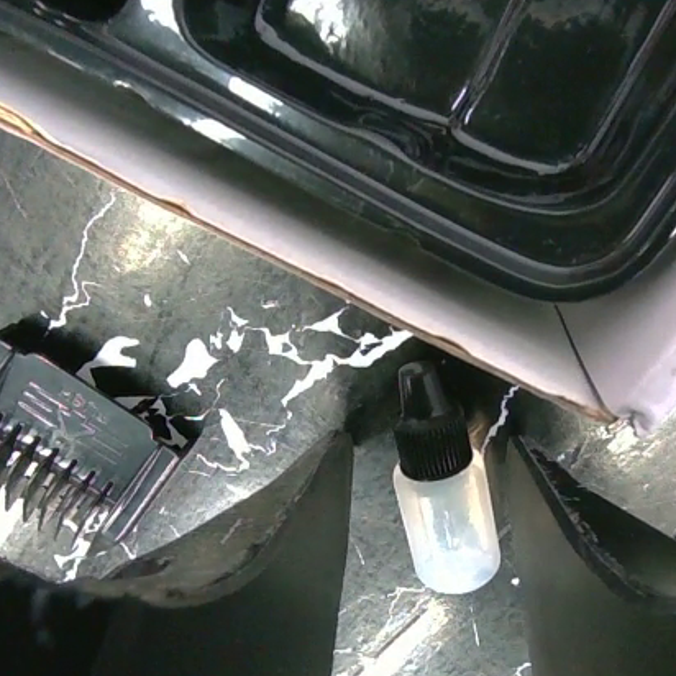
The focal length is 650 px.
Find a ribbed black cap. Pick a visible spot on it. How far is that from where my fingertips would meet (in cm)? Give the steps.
Where the fingertips would meet: pixel (425, 447), depth ≈ 14.9 cm
Ribbed black cap: pixel (432, 438), depth ≈ 13.6 cm
Forward = object depth - fingertip depth = 13.6 - 14.9 = -1.3 cm
Right of the fingertips ≈ 0.2 cm
Down from the fingertips ≈ -0.3 cm
Straight-line distance = √(forward² + right² + down²) = √((-1.3)² + 0.2² + (-0.3)²) = 1.3 cm
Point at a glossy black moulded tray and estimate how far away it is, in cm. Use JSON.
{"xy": [548, 118], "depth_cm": 11.9}
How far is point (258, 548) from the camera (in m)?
0.083
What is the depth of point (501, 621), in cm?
17.5
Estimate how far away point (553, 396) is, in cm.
8.3
